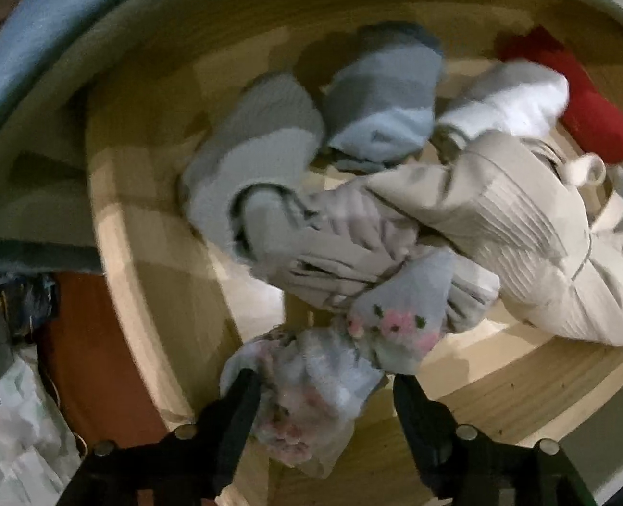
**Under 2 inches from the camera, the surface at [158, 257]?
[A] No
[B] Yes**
A

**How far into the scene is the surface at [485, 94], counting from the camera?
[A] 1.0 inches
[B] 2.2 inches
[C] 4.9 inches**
C

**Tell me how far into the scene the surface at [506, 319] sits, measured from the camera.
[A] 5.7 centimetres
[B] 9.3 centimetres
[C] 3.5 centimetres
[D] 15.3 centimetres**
D

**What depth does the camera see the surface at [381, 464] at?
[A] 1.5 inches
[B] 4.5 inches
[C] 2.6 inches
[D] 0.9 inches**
B

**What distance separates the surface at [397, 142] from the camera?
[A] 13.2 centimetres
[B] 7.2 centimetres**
A

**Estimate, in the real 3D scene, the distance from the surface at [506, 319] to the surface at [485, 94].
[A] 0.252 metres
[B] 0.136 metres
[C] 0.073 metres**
B

